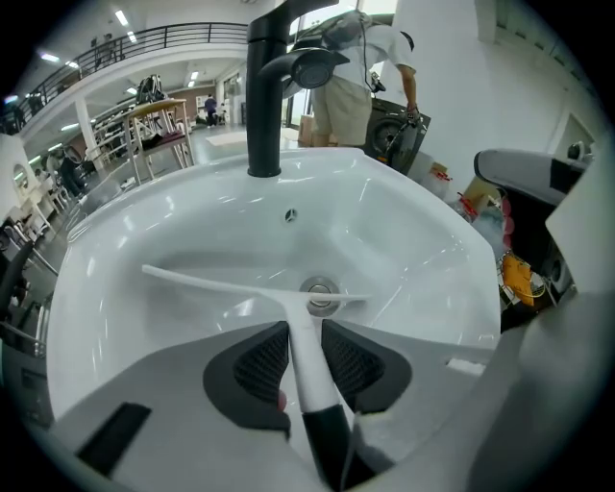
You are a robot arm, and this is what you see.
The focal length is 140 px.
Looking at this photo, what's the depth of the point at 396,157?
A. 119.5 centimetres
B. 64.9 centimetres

A

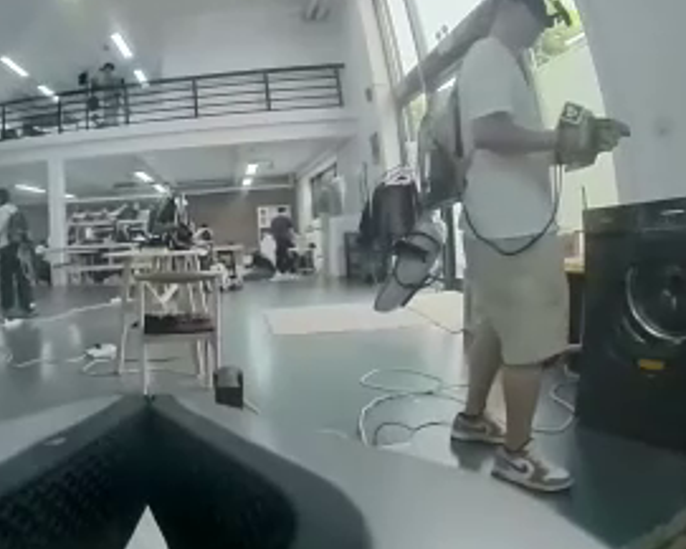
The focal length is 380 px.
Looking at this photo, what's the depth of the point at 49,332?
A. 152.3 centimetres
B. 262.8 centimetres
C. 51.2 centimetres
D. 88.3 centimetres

B

